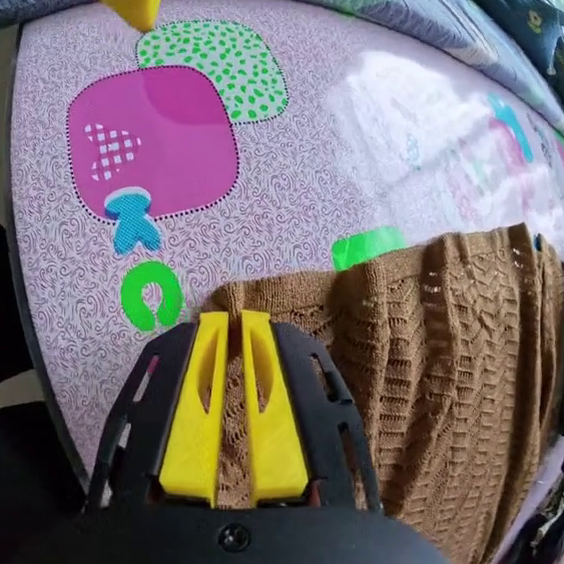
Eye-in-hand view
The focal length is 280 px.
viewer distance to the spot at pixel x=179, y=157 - 0.176m.
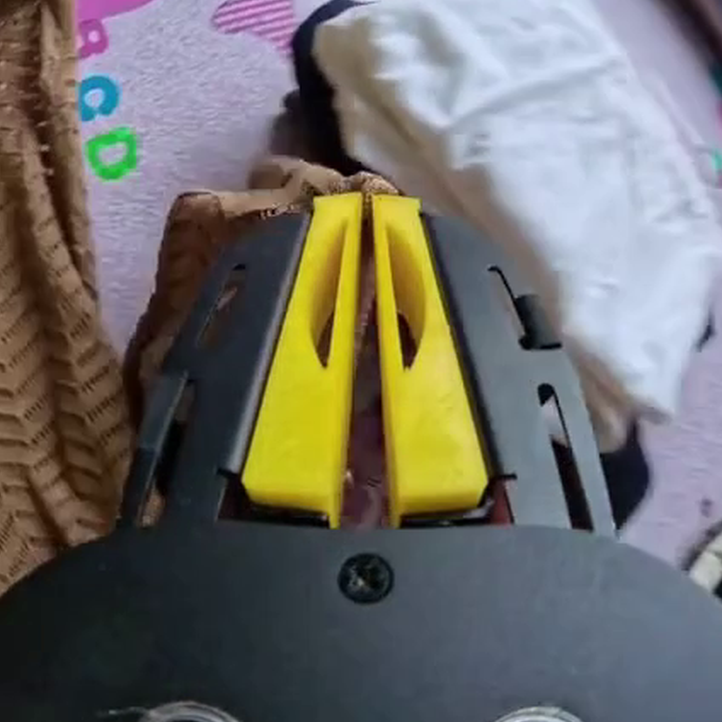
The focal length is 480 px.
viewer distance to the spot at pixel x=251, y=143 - 0.358m.
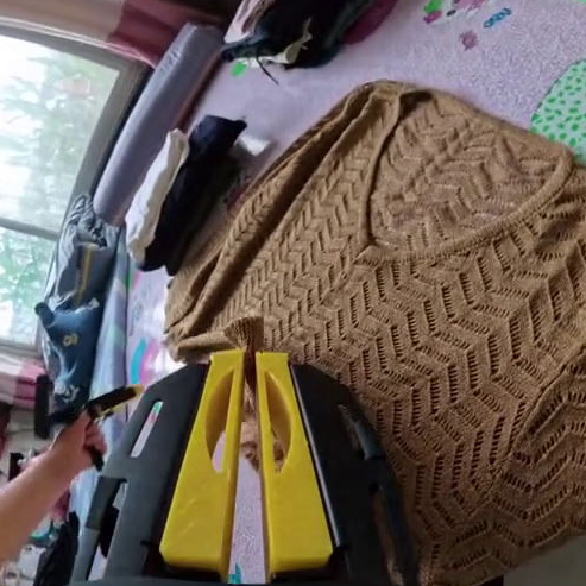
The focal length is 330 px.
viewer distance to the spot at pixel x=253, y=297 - 0.523m.
